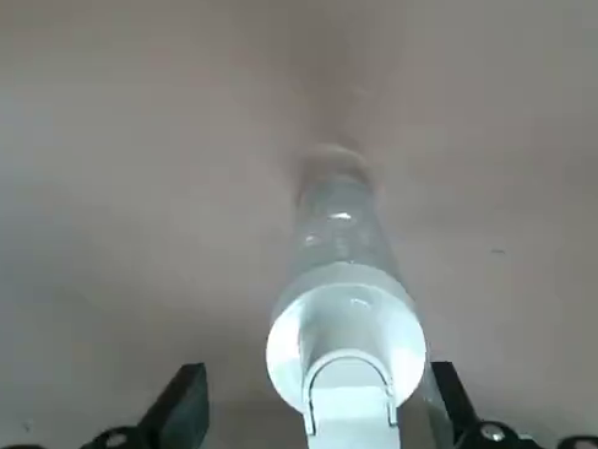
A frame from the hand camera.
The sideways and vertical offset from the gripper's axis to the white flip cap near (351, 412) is 9 mm right and 8 mm down.
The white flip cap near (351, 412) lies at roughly 146 mm from the camera.
